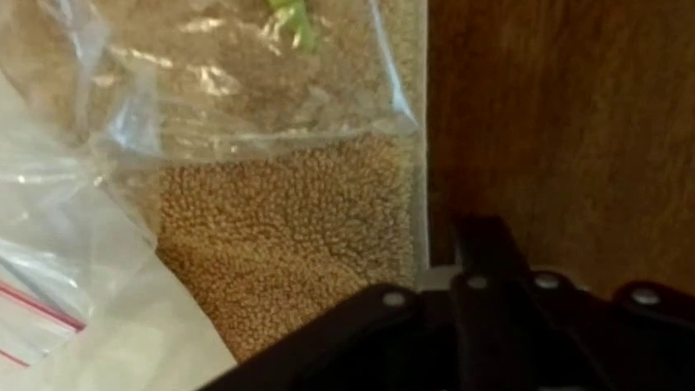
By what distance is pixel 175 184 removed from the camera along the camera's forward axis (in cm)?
16.3

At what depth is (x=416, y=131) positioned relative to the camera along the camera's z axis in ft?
0.529

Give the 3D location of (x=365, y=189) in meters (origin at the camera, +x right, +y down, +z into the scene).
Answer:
(0.005, -0.002, 0.168)

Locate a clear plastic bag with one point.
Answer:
[196, 91]

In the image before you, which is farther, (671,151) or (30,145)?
(671,151)

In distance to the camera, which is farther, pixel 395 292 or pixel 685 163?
pixel 685 163

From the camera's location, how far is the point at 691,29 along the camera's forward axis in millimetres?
151

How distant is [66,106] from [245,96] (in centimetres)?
4.1

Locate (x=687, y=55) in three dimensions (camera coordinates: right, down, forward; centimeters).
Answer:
(8.9, -3.7, 15.3)

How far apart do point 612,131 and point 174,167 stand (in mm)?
119

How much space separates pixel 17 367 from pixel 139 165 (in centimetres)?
6.7

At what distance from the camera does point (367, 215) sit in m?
0.171

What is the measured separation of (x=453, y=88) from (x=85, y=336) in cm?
12.1

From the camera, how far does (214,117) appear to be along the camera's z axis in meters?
0.152

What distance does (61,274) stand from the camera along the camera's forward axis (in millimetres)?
161

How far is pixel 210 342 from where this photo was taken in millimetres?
183

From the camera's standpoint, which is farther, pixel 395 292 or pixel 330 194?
pixel 330 194

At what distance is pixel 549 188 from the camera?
0.171m
